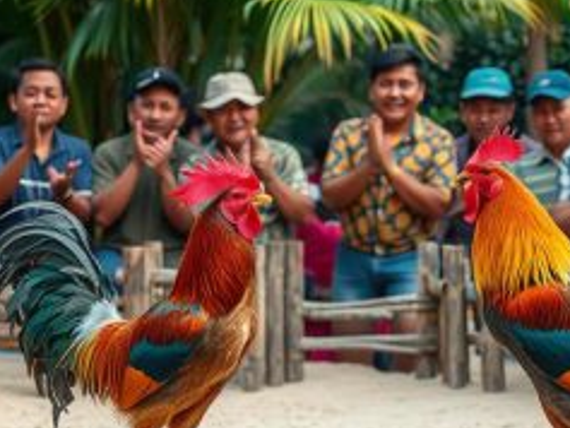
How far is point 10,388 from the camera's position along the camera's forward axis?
902cm

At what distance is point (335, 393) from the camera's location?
899 cm

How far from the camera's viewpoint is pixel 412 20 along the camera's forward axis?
10743 millimetres

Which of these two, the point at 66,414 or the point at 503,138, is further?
the point at 66,414

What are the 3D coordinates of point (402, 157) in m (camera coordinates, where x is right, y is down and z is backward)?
(0.69, -0.33, -9.36)

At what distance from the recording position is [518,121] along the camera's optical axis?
13705mm

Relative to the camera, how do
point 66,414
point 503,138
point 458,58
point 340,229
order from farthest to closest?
1. point 458,58
2. point 340,229
3. point 66,414
4. point 503,138

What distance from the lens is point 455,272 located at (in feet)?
29.9

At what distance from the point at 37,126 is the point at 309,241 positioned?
256cm

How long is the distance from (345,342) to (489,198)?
3990 millimetres

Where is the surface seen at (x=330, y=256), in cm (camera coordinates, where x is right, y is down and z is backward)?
(31, 29, -1077)

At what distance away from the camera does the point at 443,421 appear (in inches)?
313

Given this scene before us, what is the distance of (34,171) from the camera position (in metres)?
8.90

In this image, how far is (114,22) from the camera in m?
10.8

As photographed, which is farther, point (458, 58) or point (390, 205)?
point (458, 58)

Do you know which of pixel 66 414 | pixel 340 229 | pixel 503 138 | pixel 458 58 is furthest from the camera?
pixel 458 58

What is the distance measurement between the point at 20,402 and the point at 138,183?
1.50m

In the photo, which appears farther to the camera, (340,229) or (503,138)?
(340,229)

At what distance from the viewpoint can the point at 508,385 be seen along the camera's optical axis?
9.25 metres

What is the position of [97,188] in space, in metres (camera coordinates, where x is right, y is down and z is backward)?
(-1.07, -0.14, -9.20)

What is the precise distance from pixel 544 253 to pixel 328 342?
4167mm

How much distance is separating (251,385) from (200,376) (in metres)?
3.38

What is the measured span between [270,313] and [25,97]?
1832mm
